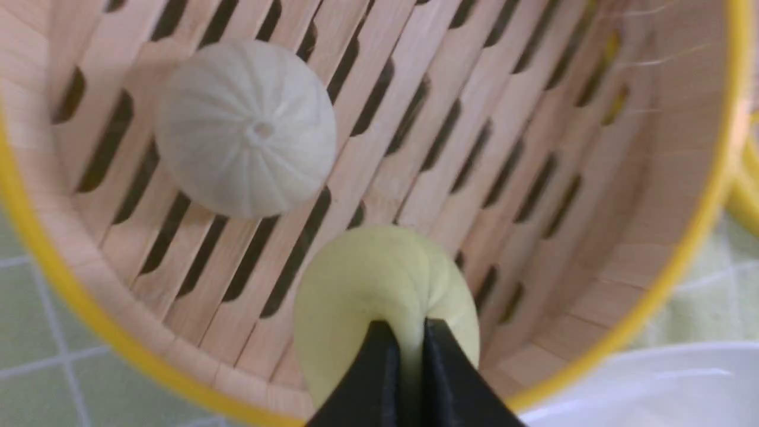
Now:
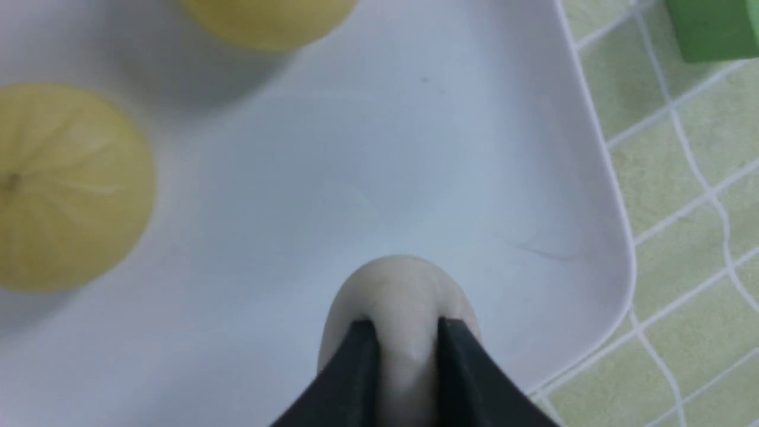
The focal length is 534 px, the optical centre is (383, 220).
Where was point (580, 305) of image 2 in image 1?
out of view
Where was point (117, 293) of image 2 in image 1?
out of view
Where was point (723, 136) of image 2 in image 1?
out of view
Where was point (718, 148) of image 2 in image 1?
out of view
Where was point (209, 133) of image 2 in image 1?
out of view
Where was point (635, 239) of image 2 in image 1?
out of view
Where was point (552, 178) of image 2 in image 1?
out of view
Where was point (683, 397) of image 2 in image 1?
out of view
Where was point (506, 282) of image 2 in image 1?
out of view
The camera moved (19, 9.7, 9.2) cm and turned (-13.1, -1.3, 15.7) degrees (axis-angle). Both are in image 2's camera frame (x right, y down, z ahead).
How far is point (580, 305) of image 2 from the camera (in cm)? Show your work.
Same point in image 1: out of view, so can't triangulate
Depth ≈ 20.0 cm
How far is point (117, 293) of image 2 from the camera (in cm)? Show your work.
Same point in image 1: out of view, so can't triangulate
Depth ≈ 17.4 cm
